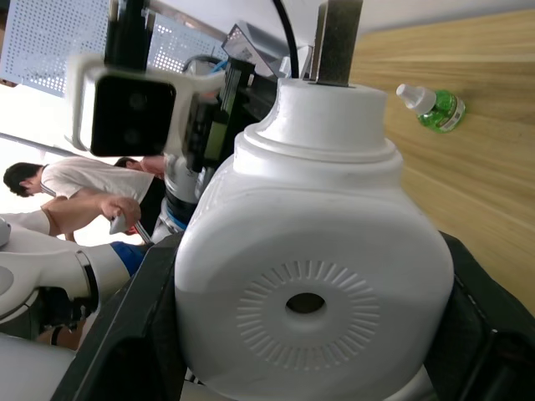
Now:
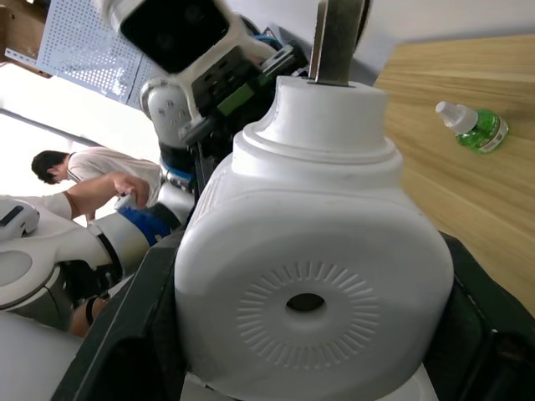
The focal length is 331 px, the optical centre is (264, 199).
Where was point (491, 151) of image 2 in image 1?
[451, 130]
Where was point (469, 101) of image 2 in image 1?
[428, 83]
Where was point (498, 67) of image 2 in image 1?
[454, 49]
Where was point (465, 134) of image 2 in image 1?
[425, 115]
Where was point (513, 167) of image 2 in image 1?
[472, 143]
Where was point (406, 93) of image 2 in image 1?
[372, 80]
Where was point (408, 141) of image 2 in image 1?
hidden
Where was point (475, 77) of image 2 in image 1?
[433, 60]
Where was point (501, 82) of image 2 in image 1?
[457, 63]
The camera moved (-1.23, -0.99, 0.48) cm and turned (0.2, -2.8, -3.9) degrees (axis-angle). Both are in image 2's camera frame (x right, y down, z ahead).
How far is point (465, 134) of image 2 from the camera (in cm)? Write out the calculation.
In image 1: (425, 115)
Lens distortion: small
Without the rotation = (425, 115) rotated by (-0.2, 2.8, 3.9) degrees = (451, 126)
Parallax in x = 451 - 465 = -14 px
Pixels from centre = 451 - 264 = 187 px
Depth = (focal length · move right - pixels from centre · move ahead) / parallax = (331 · (-1.23) - 187 · 0.48) / (-14) = (-407.13 - 89.76) / (-14) = -496.89 / (-14) = 35.5 cm
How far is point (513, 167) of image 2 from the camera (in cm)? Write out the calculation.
In image 1: (472, 143)
Lens distortion: too large to triangulate
Depth by eye ≈ 32.2 cm
